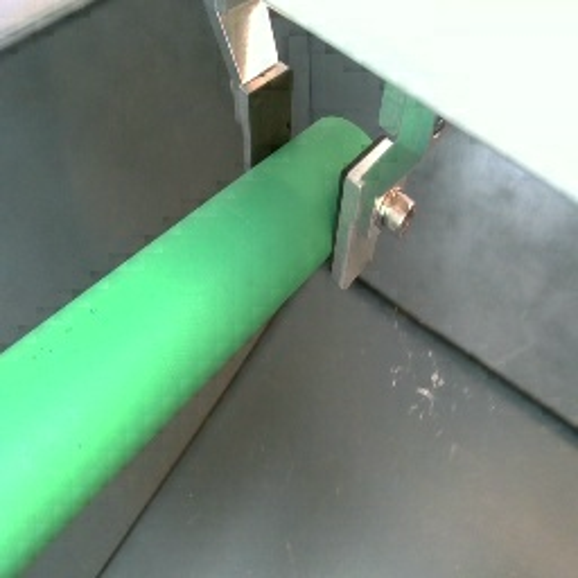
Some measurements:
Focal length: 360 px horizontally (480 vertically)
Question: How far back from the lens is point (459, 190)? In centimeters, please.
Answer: 29.3 cm

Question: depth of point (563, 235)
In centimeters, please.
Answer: 26.6 cm

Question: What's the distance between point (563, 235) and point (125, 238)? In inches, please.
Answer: 12.6 in

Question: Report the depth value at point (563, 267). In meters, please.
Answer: 0.266 m

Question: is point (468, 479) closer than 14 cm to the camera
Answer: nope

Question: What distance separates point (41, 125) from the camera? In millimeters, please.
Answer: 206 mm

